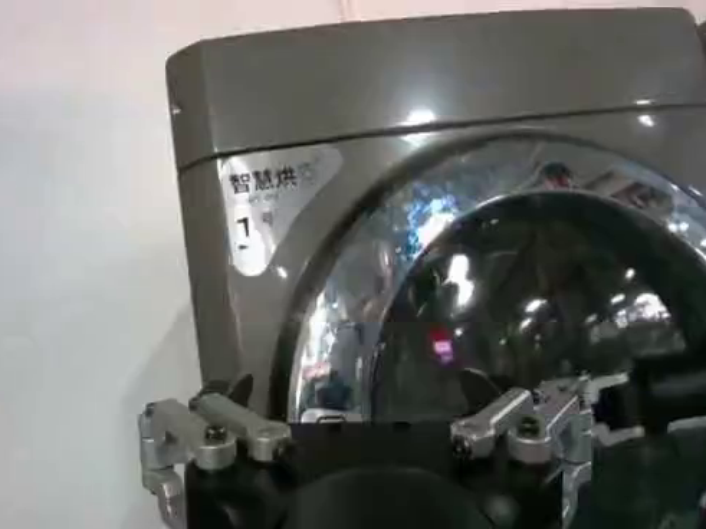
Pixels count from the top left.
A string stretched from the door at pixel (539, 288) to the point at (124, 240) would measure 86 cm.
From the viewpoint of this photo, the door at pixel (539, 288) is 49 cm away.
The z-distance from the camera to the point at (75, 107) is 103 cm.
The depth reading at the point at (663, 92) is 56 cm.
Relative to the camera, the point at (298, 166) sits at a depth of 48 cm.
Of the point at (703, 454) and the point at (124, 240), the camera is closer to the point at (703, 454).
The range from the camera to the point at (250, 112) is 48 cm.
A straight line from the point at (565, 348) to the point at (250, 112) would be 40 cm long.
